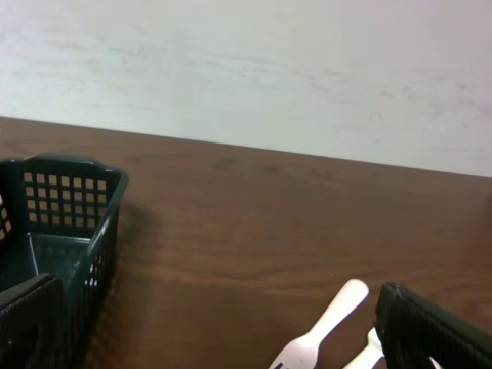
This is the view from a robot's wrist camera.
Q: Turn this photo upside down. Is the gripper then to the right or left of the rounded white handle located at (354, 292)?
A: Right
Q: Where would the rounded white handle land, top or bottom, once the image is given a quarter-turn counterclockwise?
A: Top
Q: The black container located at (23, 224) sits toward which compass direction, west or east, if this photo was taken with the camera level and looking north?
A: West
